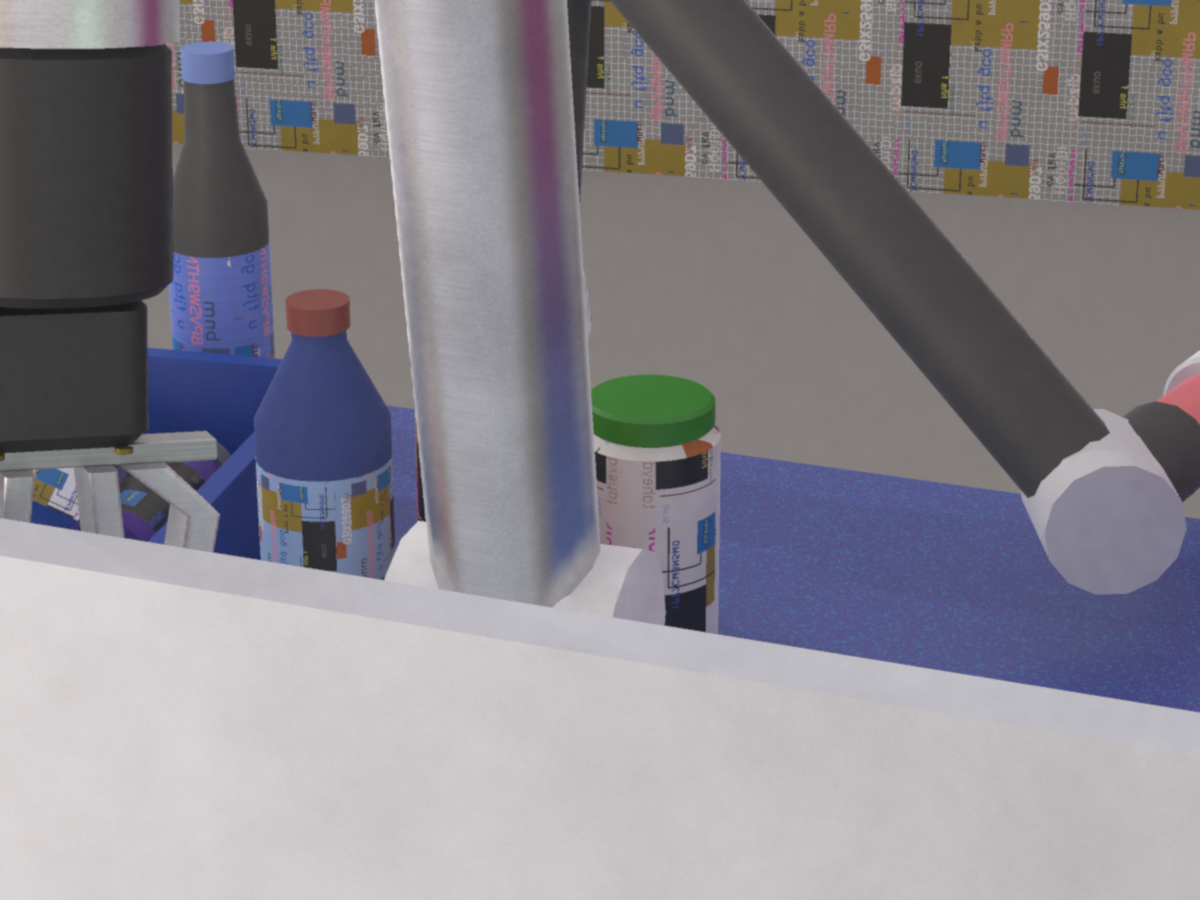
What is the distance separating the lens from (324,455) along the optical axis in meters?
1.328

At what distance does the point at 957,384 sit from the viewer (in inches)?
55.57

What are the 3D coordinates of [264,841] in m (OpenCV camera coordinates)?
(-0.083, 0.097, 0.706)

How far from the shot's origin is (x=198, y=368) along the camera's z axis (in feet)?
5.264

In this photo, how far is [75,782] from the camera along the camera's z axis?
722mm

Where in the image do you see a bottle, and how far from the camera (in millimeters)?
[218, 220], 1636 millimeters

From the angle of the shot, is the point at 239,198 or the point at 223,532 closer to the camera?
the point at 223,532

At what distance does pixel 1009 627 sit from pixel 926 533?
12.2 cm

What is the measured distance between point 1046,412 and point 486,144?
0.461 m

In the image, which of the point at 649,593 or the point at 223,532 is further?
the point at 223,532

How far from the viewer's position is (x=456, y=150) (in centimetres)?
102.8

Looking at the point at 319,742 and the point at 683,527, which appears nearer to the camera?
the point at 319,742

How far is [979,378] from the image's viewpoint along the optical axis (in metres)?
1.404

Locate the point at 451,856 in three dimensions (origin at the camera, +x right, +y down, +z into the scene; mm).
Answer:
(-36, 98, 687)

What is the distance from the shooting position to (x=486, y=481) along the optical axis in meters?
1.101

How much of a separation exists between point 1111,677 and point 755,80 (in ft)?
1.135

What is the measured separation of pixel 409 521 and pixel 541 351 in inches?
20.29

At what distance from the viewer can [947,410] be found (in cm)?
387.5
